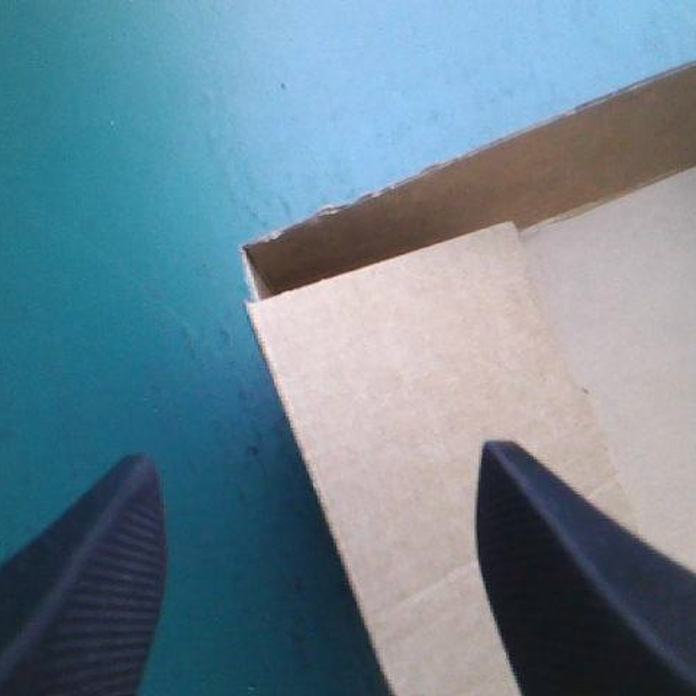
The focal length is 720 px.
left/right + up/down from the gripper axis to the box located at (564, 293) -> 10.9 cm to the right and 3.1 cm down.
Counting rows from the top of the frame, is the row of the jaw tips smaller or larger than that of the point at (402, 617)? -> Smaller.
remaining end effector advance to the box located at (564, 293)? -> Approx. 19.1 cm.
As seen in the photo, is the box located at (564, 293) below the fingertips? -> No.
